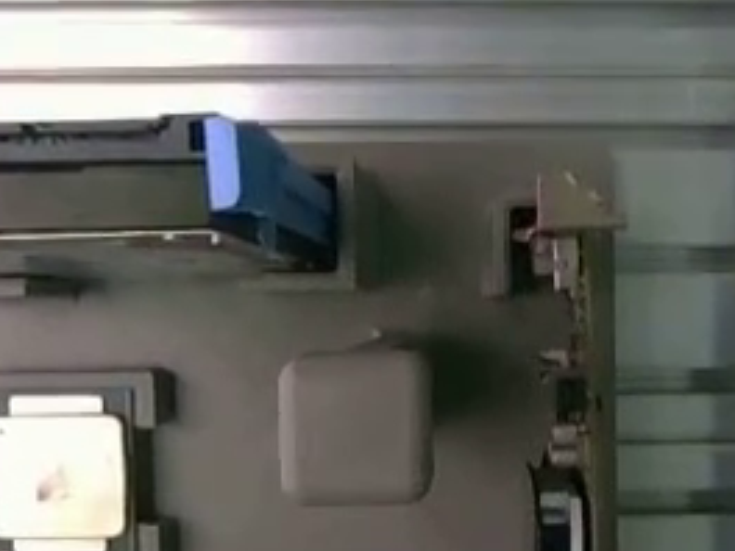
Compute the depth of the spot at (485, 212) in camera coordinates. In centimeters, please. I'd say 35.1 centimeters.
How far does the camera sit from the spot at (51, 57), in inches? I'd estimate 14.7 inches.
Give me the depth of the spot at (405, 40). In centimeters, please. The depth is 36.0 centimeters.
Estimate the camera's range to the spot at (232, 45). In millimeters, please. It's about 366 millimeters away.
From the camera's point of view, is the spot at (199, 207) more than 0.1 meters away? Yes.
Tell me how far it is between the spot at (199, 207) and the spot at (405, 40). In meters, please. Somewhere around 0.172 meters.
